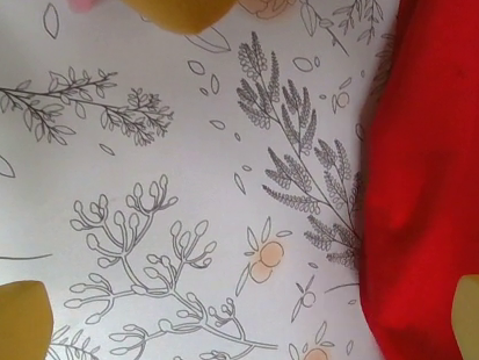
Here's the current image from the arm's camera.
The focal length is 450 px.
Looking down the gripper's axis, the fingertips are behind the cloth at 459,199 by 11.0 centimetres.
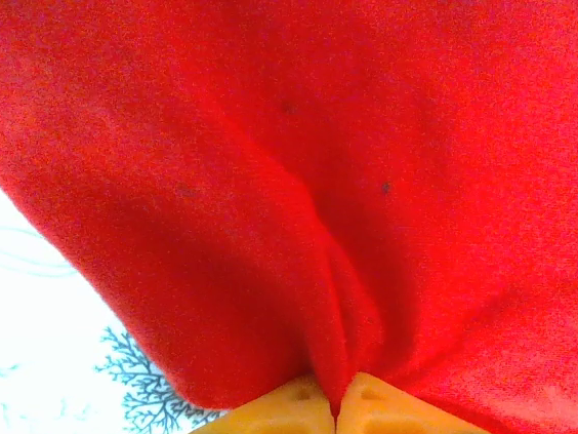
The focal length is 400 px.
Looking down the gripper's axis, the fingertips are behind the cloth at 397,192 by 1.4 centimetres.
